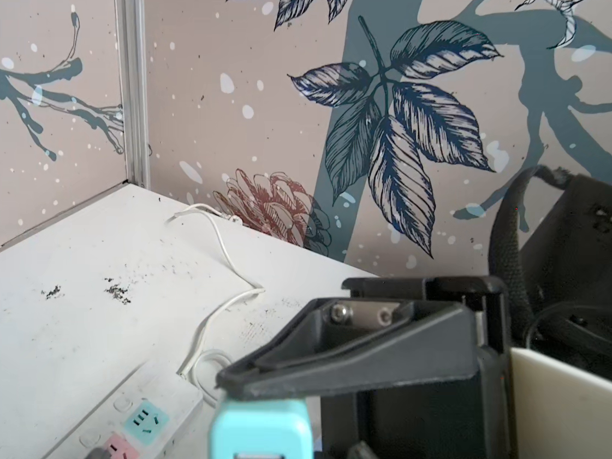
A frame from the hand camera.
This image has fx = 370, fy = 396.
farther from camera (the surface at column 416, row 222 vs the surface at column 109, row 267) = The surface at column 416, row 222
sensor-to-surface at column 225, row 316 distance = 512 mm
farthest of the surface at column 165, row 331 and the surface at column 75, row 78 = The surface at column 75, row 78
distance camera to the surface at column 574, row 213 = 196 mm
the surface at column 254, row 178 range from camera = 742 mm
